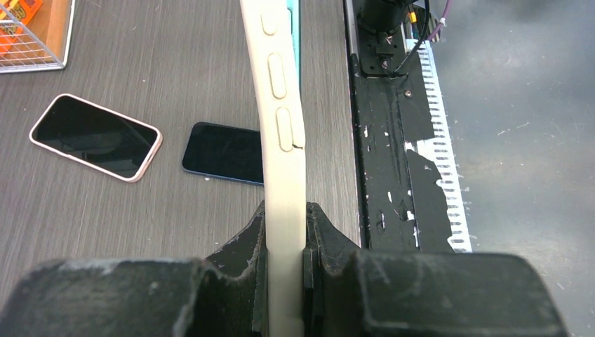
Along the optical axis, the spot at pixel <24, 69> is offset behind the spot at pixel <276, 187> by 32 centimeters.
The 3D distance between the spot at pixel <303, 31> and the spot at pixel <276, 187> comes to 44 centimeters.
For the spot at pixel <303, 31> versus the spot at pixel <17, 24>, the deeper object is the spot at pixel <303, 31>.
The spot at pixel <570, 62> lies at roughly 48 centimeters from the camera.
